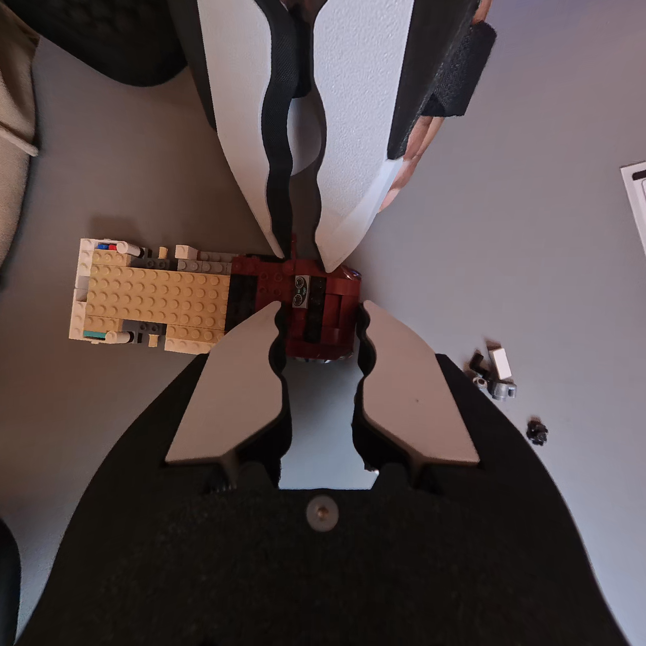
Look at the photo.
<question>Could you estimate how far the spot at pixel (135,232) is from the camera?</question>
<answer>18.9 cm</answer>
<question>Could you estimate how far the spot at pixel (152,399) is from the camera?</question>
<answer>18.4 cm</answer>
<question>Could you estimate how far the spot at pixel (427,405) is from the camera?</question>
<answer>7.5 cm</answer>
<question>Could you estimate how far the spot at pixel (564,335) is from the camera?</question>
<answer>15.0 cm</answer>
